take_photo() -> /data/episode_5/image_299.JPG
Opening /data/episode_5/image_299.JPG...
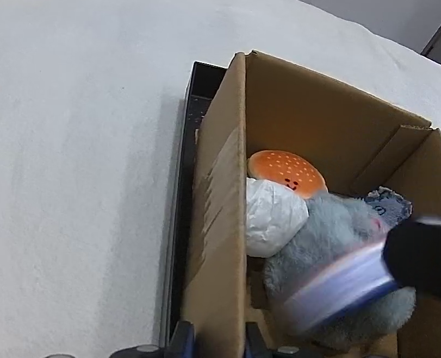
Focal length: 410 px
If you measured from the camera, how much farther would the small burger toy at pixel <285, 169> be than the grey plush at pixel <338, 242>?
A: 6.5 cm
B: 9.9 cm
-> A
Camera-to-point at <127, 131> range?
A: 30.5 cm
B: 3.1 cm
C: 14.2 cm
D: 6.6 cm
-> A
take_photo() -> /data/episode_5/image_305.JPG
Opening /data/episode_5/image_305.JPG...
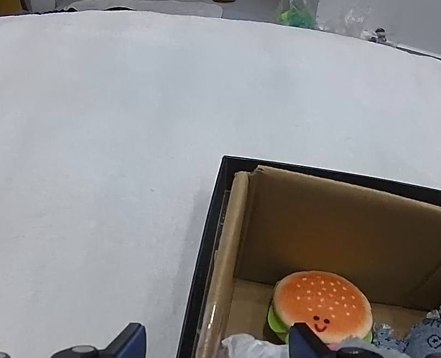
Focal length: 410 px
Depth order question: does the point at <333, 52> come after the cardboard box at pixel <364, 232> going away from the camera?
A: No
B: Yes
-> B
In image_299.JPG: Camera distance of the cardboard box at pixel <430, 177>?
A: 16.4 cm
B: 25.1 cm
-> B
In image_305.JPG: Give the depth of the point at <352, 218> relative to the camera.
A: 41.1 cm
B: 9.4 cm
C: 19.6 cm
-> C
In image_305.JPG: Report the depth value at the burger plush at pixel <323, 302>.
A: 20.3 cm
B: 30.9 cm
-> A
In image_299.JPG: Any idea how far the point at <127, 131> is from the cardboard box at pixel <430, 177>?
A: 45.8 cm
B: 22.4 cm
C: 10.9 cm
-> B
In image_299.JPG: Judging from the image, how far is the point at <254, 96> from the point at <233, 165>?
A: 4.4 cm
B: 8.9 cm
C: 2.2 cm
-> B
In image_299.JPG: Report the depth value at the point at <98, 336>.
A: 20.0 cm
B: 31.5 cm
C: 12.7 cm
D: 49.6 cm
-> A
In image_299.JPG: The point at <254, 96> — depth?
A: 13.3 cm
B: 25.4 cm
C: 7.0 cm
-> B
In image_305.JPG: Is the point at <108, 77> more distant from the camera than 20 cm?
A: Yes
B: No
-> A
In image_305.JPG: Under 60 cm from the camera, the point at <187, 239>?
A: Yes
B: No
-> A
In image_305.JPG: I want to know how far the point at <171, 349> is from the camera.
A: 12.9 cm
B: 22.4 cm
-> B
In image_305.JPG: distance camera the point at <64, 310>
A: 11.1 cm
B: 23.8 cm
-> B
